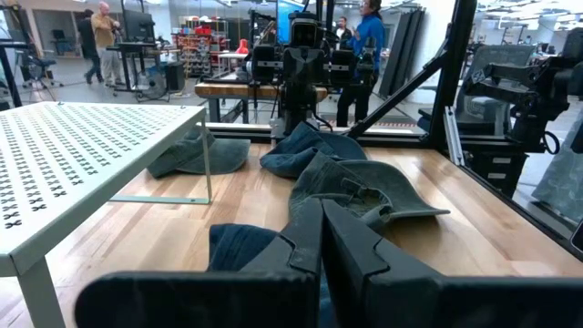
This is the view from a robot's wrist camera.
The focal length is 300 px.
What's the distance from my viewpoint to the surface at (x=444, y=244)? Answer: Roughly 0.421 m
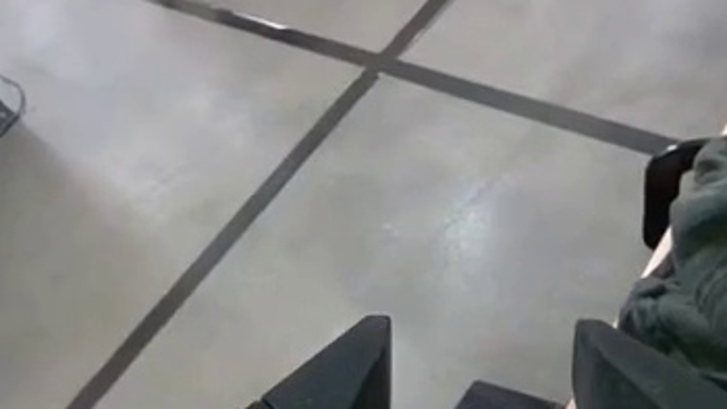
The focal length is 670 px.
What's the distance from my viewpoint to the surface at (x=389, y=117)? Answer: Roughly 2.090 m
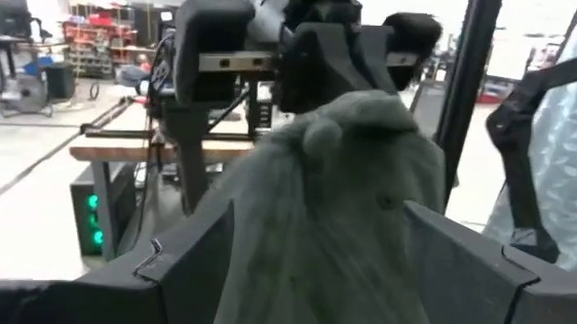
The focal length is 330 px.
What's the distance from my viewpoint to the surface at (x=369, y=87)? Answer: Roughly 0.196 m
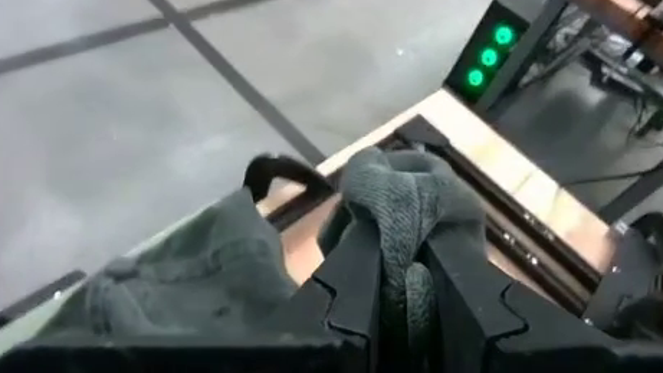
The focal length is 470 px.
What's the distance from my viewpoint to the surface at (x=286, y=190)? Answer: Roughly 0.546 m
